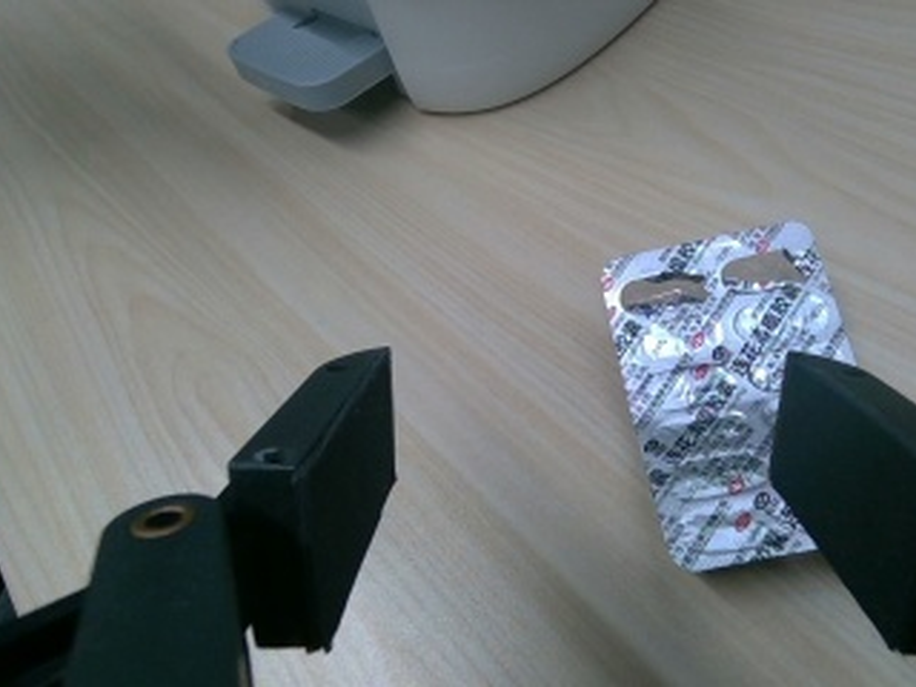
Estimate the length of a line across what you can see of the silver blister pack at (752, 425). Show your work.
Actual size ≈ 8.1 cm
Endpoints: (706, 238), (784, 552)
Size in the image = √((784 − 706)² + (552 − 238)²) = 324 px
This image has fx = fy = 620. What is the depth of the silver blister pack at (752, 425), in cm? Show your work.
Distance = focal length × actual size ÷ size in the image = 620 × 8.1 ÷ 324 = 15.5 cm
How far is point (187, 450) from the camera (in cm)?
18.3
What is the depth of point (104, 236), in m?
0.245
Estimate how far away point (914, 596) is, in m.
0.069
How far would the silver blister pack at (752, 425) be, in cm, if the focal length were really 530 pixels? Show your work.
Distance = focal length × actual size ÷ size in the image = 530 × 8.1 ÷ 324 = 13.2 cm
